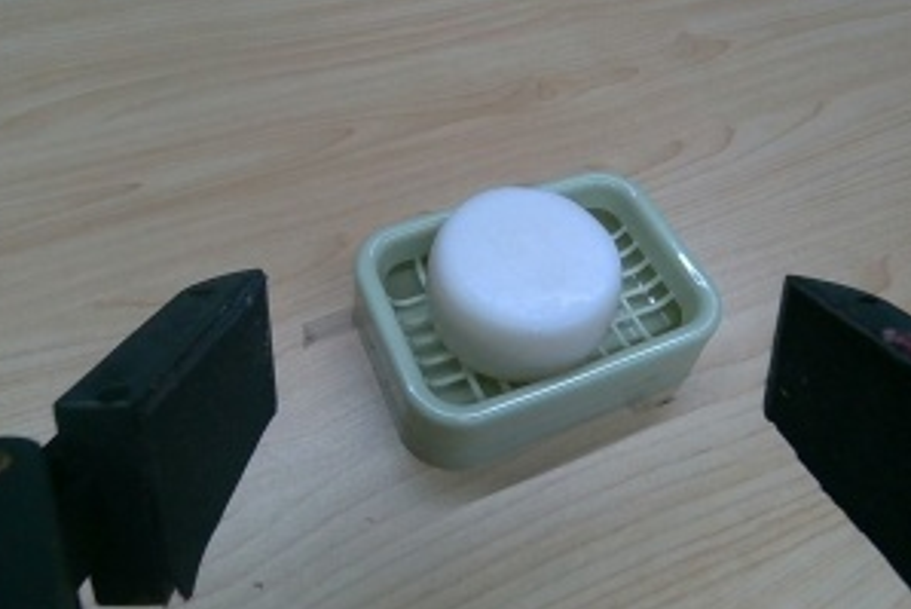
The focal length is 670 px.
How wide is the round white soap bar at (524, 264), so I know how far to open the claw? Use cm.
6.1 centimeters.
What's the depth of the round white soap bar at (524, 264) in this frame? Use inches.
8.5 inches.
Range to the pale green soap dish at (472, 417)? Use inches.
8.1 inches.
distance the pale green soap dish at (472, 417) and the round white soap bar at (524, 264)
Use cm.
5.1 centimeters.
